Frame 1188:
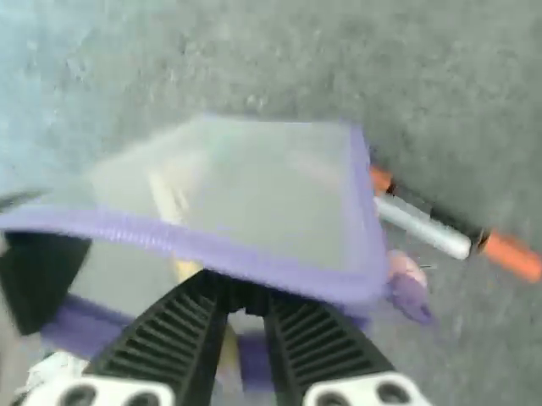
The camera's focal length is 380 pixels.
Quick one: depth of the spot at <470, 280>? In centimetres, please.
Around 26.5 cm

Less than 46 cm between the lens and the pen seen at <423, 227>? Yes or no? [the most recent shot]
Yes

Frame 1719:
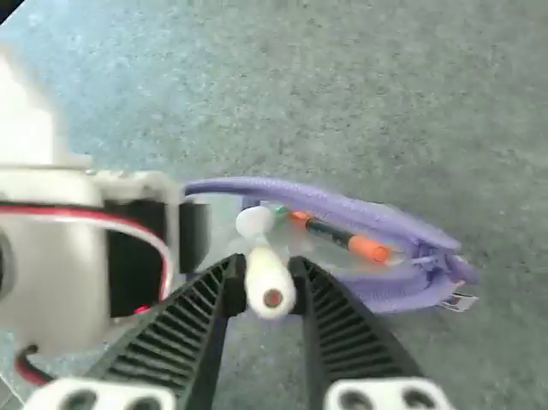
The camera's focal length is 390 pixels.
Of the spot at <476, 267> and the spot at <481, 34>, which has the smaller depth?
The spot at <476, 267>

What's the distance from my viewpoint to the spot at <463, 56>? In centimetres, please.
Around 35.9 cm

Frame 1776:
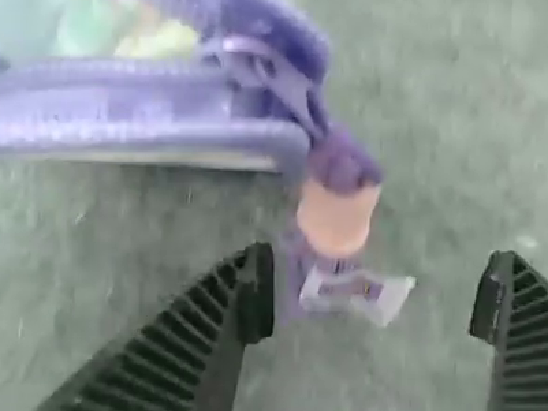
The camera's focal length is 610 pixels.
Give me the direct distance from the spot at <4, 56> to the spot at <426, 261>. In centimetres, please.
Around 20.6 cm

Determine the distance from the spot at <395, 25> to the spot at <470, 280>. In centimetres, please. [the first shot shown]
Around 18.3 cm

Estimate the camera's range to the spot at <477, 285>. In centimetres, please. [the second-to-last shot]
Around 29.4 cm

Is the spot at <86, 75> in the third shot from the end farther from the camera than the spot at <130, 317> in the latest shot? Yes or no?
Yes

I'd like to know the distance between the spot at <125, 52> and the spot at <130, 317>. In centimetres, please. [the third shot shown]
Around 12.0 cm

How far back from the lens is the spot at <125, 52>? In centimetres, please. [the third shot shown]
Around 28.6 cm

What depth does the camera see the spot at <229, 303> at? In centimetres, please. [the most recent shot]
Around 11.7 cm

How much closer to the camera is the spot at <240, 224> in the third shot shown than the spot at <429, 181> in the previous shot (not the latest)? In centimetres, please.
6.0 cm

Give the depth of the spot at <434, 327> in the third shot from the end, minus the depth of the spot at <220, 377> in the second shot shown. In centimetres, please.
-4.6 cm

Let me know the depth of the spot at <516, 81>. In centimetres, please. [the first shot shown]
Around 25.6 cm

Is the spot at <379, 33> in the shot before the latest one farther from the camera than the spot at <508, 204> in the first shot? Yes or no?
Yes

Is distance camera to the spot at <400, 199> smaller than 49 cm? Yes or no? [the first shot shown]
Yes

